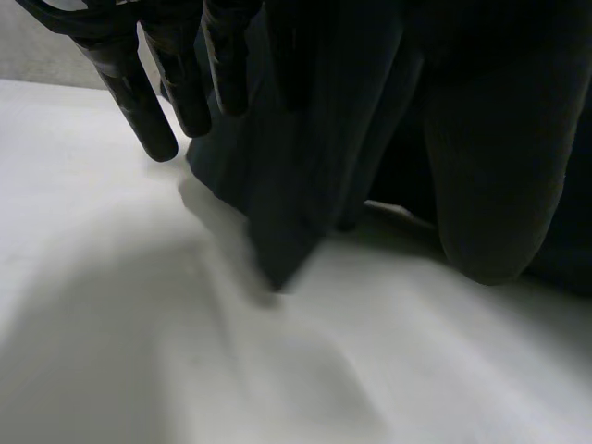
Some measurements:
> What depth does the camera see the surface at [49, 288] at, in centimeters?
16.6 centimeters.
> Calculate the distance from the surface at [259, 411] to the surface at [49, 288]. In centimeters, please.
The distance is about 11.2 centimeters.
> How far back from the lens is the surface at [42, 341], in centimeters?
I'd say 14.2 centimeters.
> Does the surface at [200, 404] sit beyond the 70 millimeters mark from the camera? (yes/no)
yes
